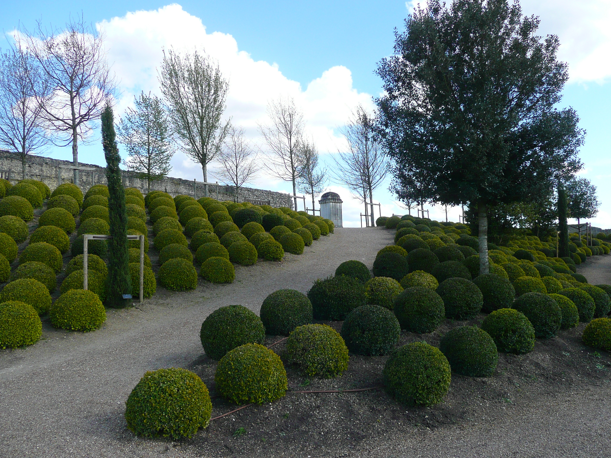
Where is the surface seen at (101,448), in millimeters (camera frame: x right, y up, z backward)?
(-2018, -2173, -4076)

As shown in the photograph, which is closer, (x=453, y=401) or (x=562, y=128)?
(x=453, y=401)

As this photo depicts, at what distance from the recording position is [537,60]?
987 cm

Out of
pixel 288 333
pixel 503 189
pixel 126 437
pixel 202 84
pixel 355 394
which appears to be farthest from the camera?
pixel 202 84

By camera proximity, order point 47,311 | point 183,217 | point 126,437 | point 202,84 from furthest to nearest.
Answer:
point 202,84
point 183,217
point 47,311
point 126,437

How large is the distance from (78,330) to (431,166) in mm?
9075

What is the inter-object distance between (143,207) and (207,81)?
1140cm

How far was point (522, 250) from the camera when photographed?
1759 cm

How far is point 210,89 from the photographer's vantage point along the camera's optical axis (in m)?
24.3

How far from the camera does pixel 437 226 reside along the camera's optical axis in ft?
76.8

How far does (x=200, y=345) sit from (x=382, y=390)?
3.50m

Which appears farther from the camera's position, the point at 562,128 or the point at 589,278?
the point at 589,278

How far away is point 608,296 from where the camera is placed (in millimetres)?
9689

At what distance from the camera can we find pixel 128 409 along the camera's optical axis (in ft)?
14.1

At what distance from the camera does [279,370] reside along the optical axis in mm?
4961

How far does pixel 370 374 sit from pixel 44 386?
4.57m

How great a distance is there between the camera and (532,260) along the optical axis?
54.4 feet

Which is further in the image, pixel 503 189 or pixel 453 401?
pixel 503 189

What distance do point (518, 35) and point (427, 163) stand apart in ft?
12.9

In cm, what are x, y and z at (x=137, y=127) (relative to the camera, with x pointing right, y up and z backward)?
(-900, 544, -2201)

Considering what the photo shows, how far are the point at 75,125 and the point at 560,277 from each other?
2253 cm

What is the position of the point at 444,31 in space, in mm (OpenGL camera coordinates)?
(3689, 5248, -10542)

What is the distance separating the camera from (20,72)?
67.9 feet
